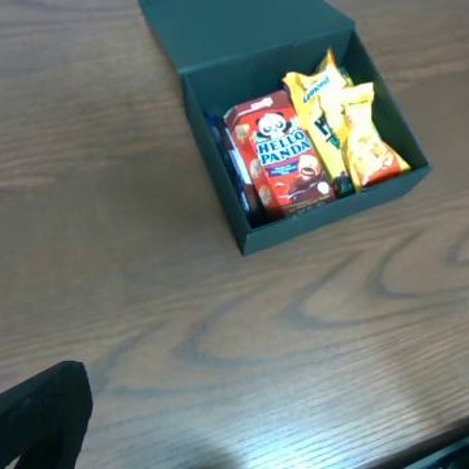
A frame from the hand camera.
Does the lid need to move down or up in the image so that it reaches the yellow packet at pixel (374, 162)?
down
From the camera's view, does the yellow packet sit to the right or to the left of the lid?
right
